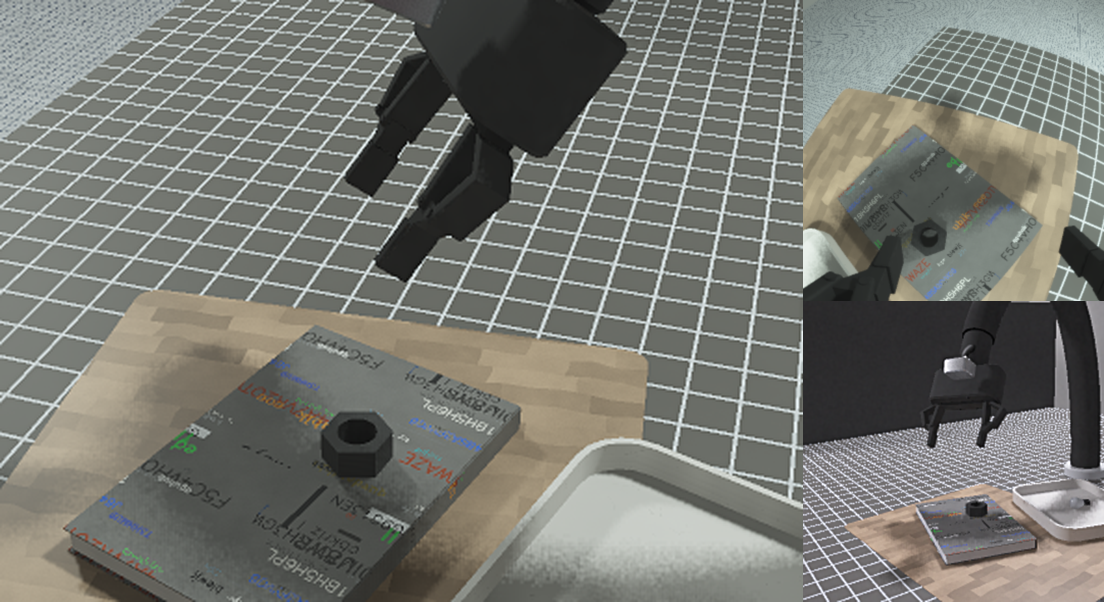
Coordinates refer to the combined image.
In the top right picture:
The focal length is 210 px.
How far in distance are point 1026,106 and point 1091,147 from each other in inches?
4.48

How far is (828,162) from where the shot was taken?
279 mm

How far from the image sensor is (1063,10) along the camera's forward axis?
1.98 metres

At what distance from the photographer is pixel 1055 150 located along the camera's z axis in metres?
0.27

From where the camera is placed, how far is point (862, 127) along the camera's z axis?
11.98 inches

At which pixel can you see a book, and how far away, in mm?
(954, 204), 225 mm

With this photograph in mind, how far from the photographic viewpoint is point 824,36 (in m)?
2.03

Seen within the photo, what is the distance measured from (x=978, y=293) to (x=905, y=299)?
82 millimetres

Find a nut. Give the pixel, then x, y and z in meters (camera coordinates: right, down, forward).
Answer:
(918, 237), at (-0.034, 0.086, 0.198)

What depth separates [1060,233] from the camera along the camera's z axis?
0.21m

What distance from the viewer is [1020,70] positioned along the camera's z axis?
34.4cm

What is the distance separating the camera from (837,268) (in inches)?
8.00

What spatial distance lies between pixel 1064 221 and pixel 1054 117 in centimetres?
15.0

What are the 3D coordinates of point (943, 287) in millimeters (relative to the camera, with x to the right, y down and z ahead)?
(-9, 136, 183)

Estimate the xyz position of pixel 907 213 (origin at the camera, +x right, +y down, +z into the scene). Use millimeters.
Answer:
(-50, 69, 223)
